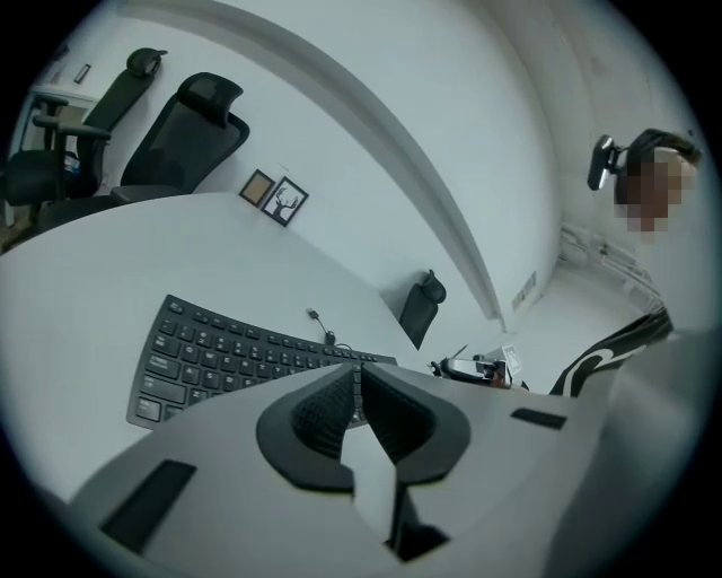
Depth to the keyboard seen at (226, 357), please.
Depth: 0.138 m.
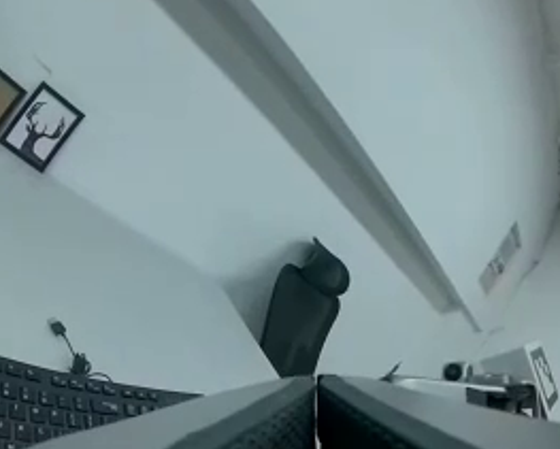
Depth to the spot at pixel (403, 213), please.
Depth: 1.355 m.
